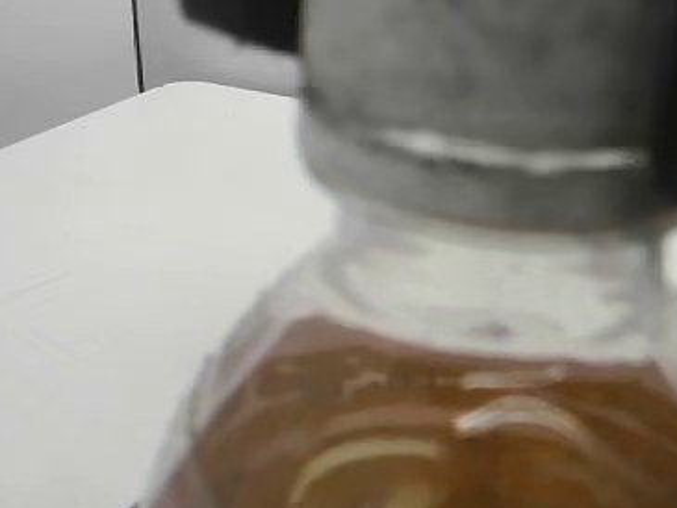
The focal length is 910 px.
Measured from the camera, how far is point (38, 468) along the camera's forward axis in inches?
12.14

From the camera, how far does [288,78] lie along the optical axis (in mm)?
659

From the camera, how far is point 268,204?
19.46 inches

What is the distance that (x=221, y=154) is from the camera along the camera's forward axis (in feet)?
1.827

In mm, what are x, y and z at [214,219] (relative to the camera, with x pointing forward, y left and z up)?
(477, 63, 18)

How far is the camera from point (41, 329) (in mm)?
383

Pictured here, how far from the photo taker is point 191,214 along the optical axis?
0.483m

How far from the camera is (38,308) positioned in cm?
39.7

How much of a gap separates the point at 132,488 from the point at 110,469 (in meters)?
0.013

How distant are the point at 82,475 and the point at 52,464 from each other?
0.012 m

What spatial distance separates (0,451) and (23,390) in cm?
3.4

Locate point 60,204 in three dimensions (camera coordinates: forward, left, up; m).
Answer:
(0.488, 0.142, 0.025)

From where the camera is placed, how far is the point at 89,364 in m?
0.361

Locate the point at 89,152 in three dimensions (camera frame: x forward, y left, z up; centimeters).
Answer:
(55.4, 14.4, 5.9)

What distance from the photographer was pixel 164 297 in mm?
406
